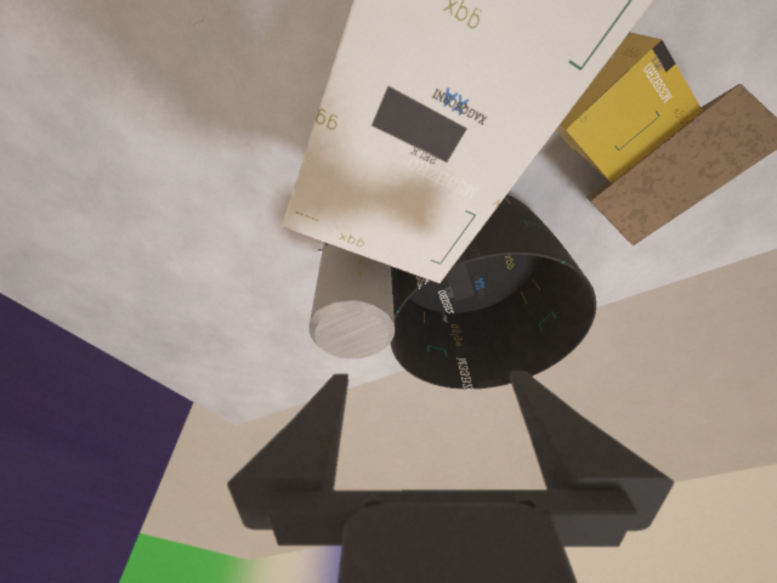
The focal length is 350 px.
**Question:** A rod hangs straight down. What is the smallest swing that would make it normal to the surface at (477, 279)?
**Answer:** 0°.

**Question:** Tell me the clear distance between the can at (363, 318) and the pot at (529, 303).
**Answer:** 0.8 centimeters.

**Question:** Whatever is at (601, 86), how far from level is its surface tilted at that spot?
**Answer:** 89°.

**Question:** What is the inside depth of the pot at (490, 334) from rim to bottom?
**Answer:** 9.4 centimeters.

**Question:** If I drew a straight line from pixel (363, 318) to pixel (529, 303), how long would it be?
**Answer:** 21.8 centimeters.

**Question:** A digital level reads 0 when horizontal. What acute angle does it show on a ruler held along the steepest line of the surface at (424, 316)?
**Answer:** 84°.

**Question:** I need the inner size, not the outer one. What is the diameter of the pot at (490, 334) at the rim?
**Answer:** 15.5 centimeters.

